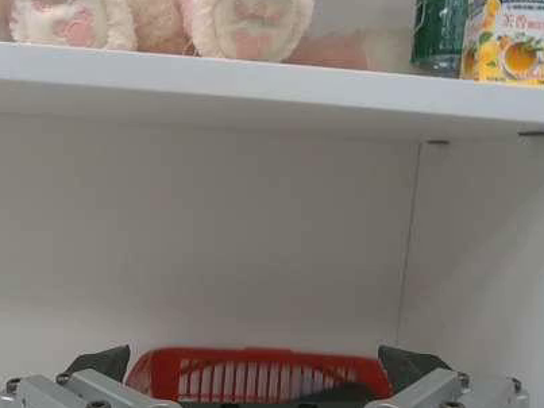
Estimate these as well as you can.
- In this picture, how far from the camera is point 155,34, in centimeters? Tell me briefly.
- The distance from the camera to point 155,34 is 35.7 cm.
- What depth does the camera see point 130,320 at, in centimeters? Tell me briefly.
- In camera coordinates, point 130,320 has a depth of 49.9 cm.
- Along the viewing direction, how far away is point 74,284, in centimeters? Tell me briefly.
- The distance between the lens and point 74,284 is 49.0 cm.
